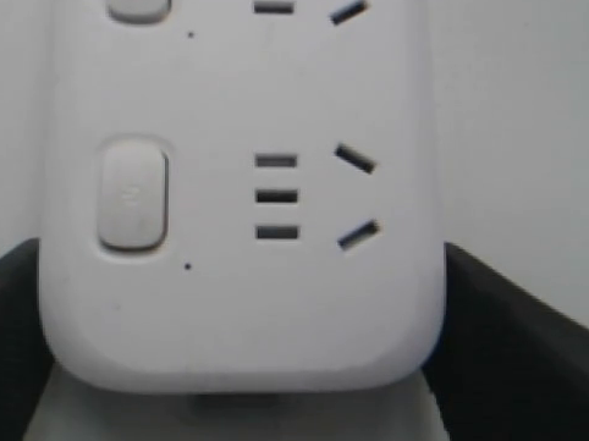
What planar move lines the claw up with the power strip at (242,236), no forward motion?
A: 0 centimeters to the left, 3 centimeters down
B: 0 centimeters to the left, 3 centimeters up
B: 0 centimeters to the left, 3 centimeters up
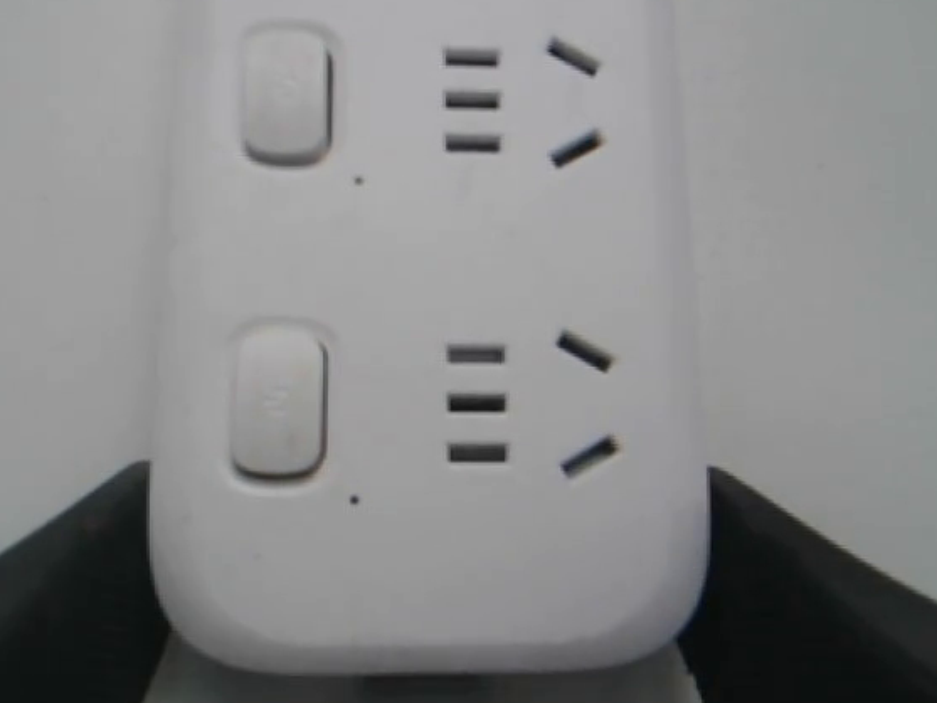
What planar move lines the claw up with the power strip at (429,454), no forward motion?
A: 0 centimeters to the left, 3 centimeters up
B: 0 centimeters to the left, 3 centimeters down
A: 0 centimeters to the left, 3 centimeters up
